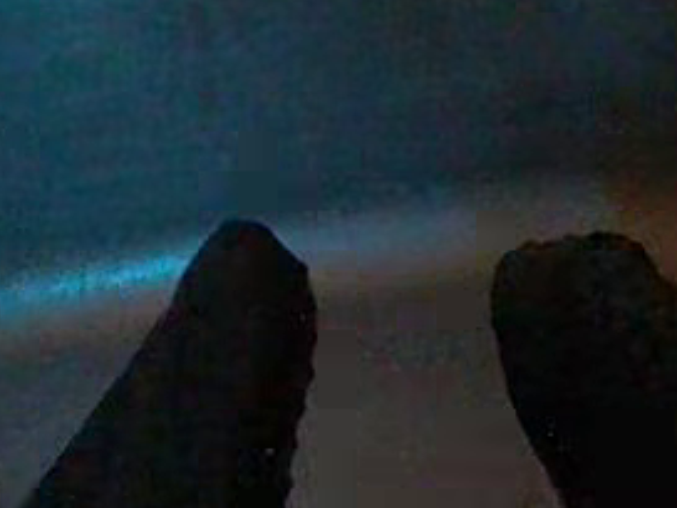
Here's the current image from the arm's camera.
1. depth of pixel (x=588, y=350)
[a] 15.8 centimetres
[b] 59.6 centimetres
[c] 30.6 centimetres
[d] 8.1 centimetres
[d]
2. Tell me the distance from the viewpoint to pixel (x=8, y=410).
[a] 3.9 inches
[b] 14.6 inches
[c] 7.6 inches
[b]
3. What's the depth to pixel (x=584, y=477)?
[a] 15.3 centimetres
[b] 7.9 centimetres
[b]
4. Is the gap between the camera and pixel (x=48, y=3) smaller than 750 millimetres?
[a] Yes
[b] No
[a]
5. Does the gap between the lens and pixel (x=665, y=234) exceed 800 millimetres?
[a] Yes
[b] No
[b]
